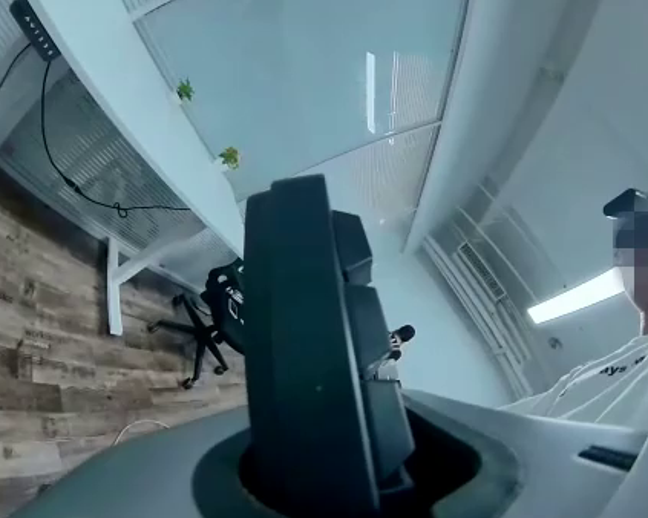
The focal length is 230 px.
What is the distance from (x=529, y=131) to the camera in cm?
163.3

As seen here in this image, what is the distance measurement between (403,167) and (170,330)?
2.050m

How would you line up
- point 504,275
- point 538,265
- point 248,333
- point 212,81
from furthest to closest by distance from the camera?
point 504,275 → point 538,265 → point 212,81 → point 248,333

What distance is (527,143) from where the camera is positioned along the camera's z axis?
1657mm

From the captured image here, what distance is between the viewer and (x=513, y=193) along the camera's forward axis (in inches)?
81.42

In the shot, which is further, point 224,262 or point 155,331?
point 224,262

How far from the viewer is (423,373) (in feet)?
9.119

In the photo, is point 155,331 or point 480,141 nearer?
point 155,331

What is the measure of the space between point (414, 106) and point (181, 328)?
6.565 ft

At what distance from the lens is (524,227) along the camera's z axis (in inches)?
82.24

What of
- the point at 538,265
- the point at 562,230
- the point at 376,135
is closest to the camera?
the point at 376,135

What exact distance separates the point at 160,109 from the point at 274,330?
2.937 feet

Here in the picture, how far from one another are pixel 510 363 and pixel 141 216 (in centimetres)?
410.6

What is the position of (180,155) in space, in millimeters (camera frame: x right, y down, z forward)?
(-435, -314, 626)

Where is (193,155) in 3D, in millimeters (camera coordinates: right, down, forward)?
(-478, -380, 773)

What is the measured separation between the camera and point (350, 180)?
1.665 meters

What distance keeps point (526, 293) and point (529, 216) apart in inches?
41.01

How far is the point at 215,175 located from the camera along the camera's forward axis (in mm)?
1002

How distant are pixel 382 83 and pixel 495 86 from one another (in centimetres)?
105.4

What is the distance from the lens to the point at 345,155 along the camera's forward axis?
4.765 feet

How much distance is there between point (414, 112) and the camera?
134.2cm

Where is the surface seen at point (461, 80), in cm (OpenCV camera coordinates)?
(87.1, -121.7, 118.1)

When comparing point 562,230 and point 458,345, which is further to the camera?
point 458,345
